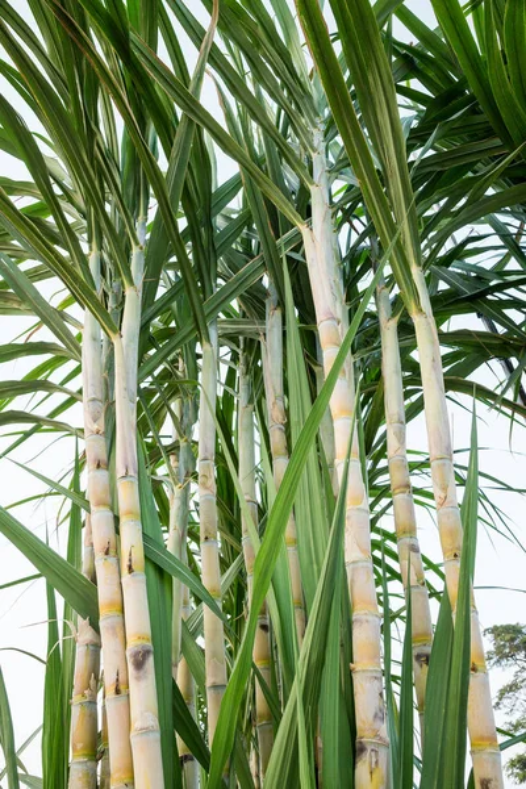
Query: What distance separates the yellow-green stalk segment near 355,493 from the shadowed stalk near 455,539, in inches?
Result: 6 inches
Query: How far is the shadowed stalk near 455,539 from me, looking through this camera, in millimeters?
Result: 1607 millimeters
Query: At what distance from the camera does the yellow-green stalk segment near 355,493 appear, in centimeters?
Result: 161 centimeters
